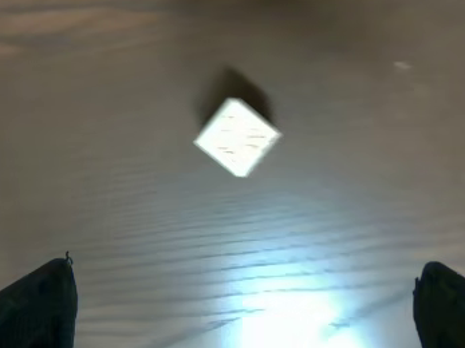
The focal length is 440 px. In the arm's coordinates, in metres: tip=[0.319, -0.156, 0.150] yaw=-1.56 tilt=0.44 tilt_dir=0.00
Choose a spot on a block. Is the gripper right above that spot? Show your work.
Block: at (237, 137)
Where the gripper would land: (243, 183)
Gap right in the image ≈ -0.003 m
Gap up in the image ≈ 0.028 m
Image right, in the arm's axes = (cos(yaw), sin(yaw)) = (cos(-1.56), sin(-1.56)) = (0.011, -1.000)
Image up, in the arm's axes = (-sin(yaw), cos(yaw)) = (1.000, 0.011)
Move = gap right × image right + gap up × image up = -0.003 × (0.011, -1.000) + 0.028 × (1.000, 0.011) = (0.028, 0.003) m
New position = tip + move = (0.319, -0.156) + (0.028, 0.003) = (0.347, -0.153) m
Length of the move = √(0.028² + 0.003²) = 0.028 m
Lined up (within 0.02 m)? 0.028 ≥ 0.02, so no
